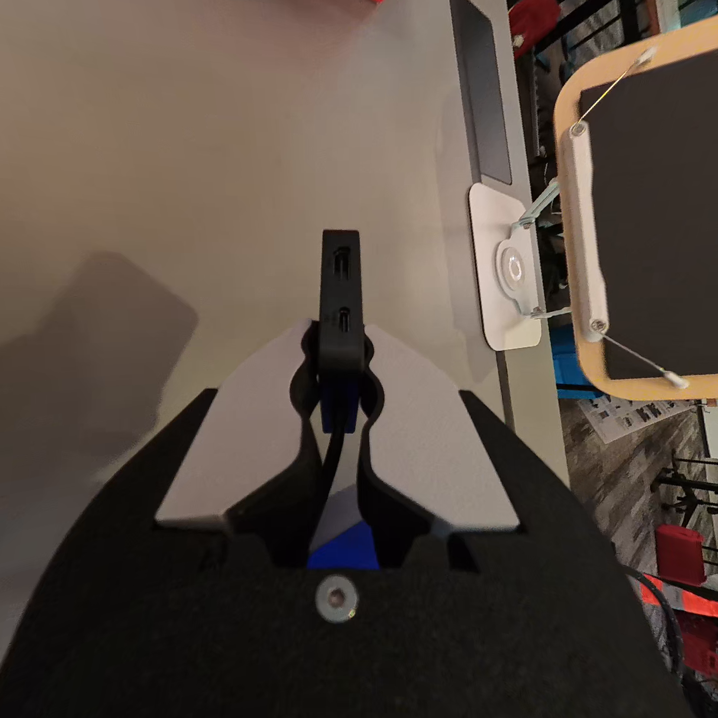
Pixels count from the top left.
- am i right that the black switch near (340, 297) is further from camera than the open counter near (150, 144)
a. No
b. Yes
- a.
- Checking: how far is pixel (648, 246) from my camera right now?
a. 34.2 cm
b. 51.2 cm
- a.
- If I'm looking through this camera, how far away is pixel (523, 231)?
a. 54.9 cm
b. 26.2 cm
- a.
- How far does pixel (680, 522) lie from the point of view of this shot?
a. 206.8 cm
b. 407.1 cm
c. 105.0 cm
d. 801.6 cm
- b.
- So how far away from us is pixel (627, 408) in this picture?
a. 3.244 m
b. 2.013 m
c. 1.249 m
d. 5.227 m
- b.
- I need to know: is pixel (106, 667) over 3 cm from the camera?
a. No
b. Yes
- b.
